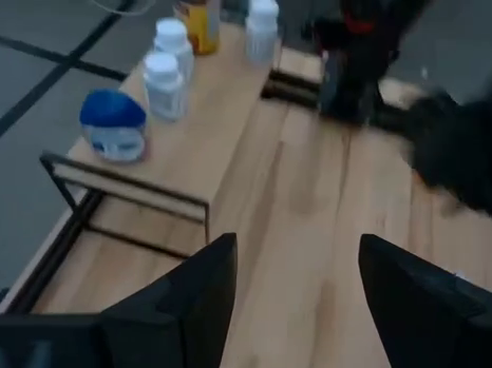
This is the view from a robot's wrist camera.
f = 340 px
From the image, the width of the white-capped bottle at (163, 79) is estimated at 2 inches.
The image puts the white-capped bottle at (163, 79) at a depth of 17 inches.
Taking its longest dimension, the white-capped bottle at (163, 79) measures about 3 inches.
